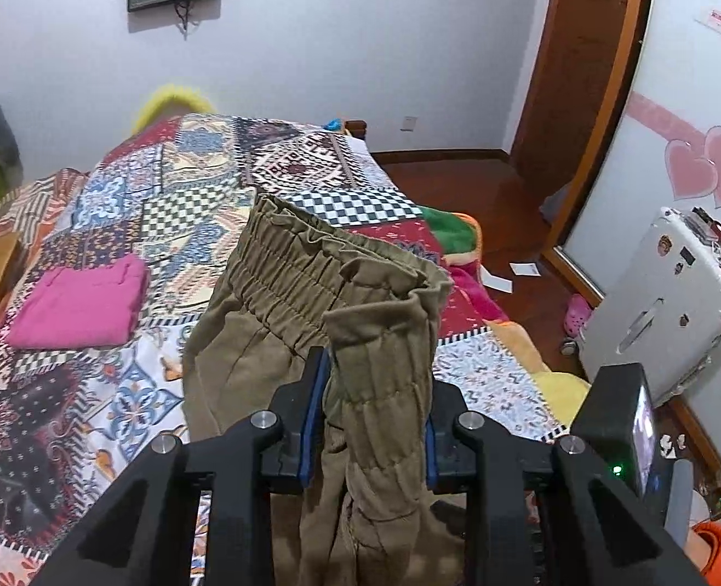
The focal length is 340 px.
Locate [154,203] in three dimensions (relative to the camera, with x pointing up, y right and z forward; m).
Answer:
(0.164, -0.394, 0.539)

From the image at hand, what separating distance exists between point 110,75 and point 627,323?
2117 millimetres

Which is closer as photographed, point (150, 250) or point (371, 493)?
point (371, 493)

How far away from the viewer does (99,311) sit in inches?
13.70

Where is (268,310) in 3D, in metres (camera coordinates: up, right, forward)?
(-0.009, -0.044, 0.157)

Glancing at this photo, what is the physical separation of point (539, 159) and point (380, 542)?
2.299 metres

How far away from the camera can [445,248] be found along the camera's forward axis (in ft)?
1.607

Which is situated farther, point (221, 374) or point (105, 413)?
point (105, 413)

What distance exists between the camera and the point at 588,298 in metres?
1.155

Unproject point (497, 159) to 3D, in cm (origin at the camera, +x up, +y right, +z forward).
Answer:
(95.2, 98.7, 215.3)

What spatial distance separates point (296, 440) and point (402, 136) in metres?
2.013

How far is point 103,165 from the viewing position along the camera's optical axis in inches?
23.26

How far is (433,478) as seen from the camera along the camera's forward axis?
0.220 feet

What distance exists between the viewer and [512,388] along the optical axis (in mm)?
321

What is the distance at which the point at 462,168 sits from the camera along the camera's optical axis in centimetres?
196.8

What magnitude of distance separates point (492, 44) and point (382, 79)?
2.573 feet

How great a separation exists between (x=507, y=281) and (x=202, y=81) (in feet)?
5.167

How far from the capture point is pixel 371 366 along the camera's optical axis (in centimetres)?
7.9

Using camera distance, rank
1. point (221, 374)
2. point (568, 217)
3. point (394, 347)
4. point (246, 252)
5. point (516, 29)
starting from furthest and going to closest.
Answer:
point (516, 29), point (568, 217), point (246, 252), point (221, 374), point (394, 347)

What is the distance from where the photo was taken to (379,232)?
1.593 ft

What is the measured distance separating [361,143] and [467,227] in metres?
0.322

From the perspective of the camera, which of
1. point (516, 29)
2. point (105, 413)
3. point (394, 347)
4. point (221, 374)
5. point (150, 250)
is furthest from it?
point (516, 29)

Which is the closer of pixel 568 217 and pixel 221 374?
pixel 221 374
